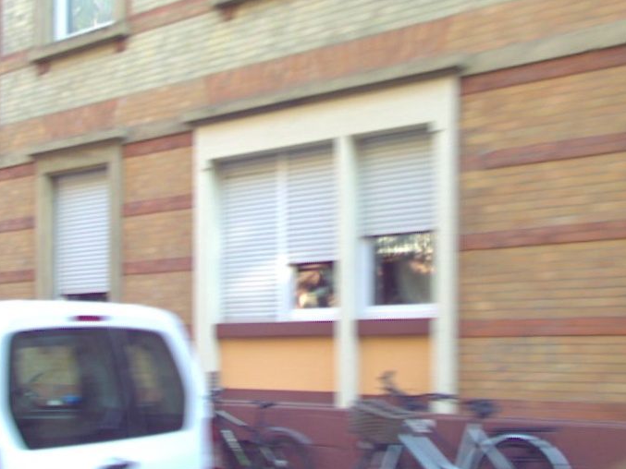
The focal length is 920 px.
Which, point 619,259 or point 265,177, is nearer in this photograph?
point 619,259

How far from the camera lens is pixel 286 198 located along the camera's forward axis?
9463mm

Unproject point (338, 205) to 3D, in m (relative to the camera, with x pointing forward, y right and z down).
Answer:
(8.87, 0.22, -0.25)

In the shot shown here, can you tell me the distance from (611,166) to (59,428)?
5.22 meters

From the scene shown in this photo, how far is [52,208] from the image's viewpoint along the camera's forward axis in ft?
37.1

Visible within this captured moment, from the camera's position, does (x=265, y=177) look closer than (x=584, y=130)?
No

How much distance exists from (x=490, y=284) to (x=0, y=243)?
666cm

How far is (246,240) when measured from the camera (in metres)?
9.69

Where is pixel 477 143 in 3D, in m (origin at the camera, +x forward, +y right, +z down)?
(8.24, 1.38, -0.73)

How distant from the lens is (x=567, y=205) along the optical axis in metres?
7.77

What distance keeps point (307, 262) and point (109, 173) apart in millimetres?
2919

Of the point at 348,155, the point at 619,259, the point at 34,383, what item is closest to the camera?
the point at 34,383

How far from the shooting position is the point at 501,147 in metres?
8.11

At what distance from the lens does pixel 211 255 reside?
32.0 feet

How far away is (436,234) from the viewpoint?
880 centimetres

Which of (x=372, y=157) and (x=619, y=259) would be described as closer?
(x=619, y=259)

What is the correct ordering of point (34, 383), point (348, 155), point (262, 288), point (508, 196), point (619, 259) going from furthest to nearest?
point (262, 288)
point (348, 155)
point (508, 196)
point (619, 259)
point (34, 383)

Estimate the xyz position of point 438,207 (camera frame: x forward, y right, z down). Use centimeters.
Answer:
(830, 107, -21)

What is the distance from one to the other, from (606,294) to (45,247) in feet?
21.9

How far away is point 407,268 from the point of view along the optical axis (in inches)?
362

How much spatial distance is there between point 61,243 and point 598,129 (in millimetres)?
6466

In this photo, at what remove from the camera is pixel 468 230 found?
27.0 ft

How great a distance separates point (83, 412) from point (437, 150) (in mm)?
5017
